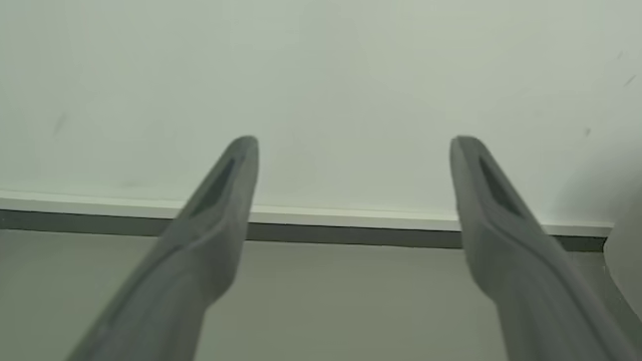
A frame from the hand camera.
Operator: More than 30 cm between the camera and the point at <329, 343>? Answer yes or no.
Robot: yes
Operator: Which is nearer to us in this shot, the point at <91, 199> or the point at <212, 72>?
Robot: point at <212, 72>
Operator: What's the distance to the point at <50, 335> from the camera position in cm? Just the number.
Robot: 63.2
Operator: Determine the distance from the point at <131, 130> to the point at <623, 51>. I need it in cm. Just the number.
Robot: 68.2
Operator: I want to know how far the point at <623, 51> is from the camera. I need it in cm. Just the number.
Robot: 62.2
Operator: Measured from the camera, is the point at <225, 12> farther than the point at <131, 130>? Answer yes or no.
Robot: no
